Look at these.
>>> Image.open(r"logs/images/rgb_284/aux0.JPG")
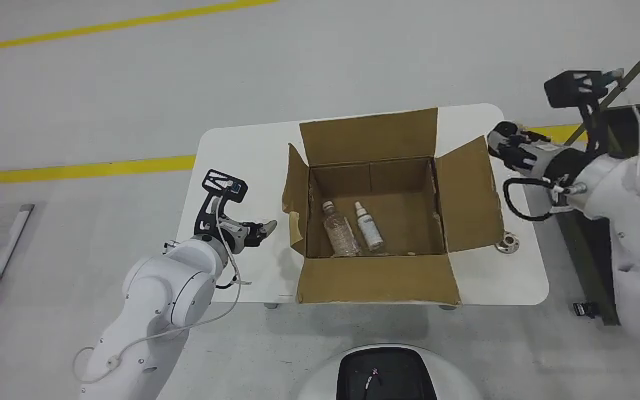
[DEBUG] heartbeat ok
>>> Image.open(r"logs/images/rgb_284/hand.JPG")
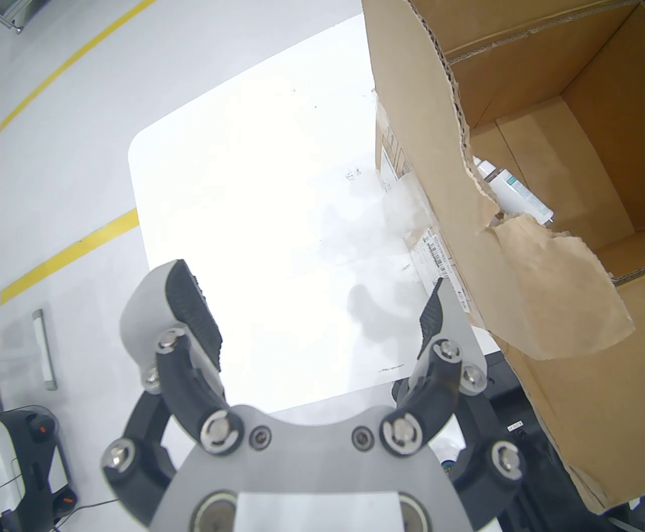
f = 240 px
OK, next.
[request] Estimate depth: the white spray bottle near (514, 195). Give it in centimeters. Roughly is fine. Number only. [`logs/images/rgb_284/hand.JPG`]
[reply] 28
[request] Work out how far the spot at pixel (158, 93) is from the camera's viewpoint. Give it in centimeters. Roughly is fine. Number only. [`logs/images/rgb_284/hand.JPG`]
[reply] 125
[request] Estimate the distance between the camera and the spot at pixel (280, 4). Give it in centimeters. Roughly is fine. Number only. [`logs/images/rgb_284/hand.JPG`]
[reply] 114
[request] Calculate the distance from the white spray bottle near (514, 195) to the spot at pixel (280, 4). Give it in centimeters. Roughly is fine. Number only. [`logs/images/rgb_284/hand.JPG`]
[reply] 159
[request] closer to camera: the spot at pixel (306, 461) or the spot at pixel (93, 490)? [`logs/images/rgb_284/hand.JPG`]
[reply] spot at pixel (306, 461)
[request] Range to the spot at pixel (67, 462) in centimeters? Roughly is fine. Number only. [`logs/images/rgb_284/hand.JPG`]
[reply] 118
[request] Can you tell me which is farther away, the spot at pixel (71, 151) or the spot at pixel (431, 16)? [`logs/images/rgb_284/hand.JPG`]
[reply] spot at pixel (71, 151)
